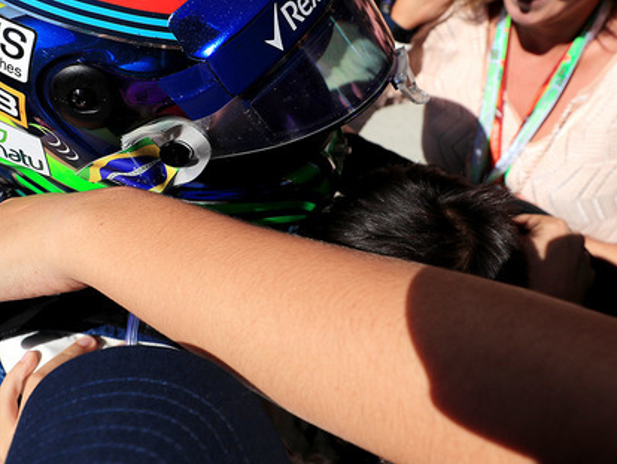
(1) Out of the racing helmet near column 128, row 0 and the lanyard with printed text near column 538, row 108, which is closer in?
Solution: the racing helmet
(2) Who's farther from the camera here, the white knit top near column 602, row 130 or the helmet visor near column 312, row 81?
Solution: the white knit top
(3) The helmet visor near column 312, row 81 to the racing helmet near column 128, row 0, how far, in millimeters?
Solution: 118 mm
